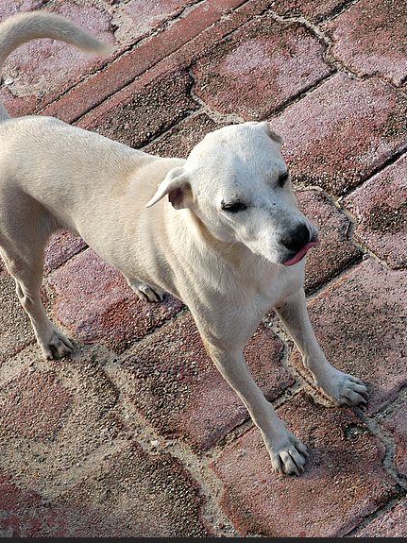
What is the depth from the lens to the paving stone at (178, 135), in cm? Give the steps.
Edges: (153, 154), (208, 115)
Actual span across the view ≈ 32.0 cm
Apparent span = √((208 - 153)² + (154 - 115)²) = 67 px
Focal length ≈ 850 px
Depth = focal length × actual span / apparent span = 850 × 32.0 / 67 = 406.0 cm
